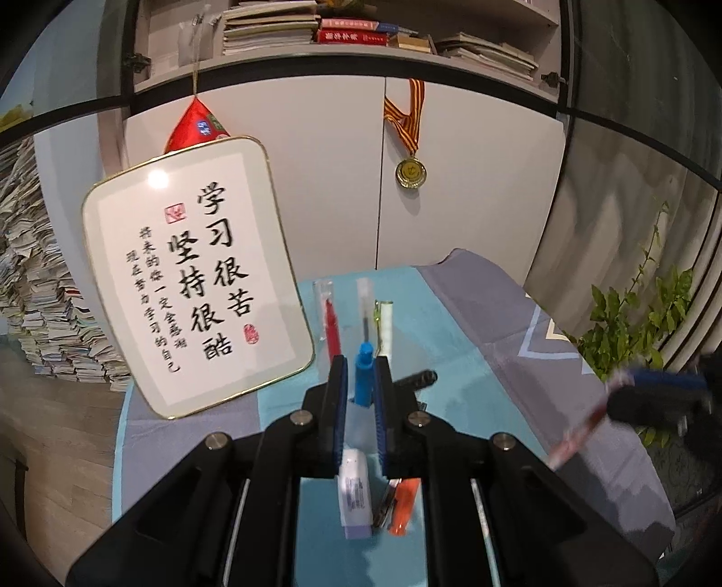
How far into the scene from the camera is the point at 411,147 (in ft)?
1.56

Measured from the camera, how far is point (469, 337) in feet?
1.07

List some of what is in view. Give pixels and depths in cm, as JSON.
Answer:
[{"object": "orange pen", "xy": [404, 506], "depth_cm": 17.1}, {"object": "blue pen", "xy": [363, 375], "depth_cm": 13.0}, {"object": "eraser", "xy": [355, 497], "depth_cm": 17.0}]

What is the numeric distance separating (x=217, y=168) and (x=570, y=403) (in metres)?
0.45

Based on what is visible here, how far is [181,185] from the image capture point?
0.629 feet

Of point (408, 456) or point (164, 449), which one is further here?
point (164, 449)

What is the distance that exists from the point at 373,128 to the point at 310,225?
0.24 m

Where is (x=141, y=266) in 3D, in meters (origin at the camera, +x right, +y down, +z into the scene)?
(-0.195, -0.025, 0.186)

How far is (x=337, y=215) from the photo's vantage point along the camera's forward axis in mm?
560

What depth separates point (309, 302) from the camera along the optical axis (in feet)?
1.21

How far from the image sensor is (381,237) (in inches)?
24.28

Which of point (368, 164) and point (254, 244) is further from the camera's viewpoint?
point (368, 164)

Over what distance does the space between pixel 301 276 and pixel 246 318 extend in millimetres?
393

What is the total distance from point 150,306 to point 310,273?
0.45 metres

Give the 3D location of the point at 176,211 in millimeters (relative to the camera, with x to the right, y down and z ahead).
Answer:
(-163, -73, 194)

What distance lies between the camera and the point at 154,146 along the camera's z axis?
355 mm

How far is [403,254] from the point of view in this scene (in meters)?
0.66

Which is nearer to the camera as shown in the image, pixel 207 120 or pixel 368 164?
pixel 207 120
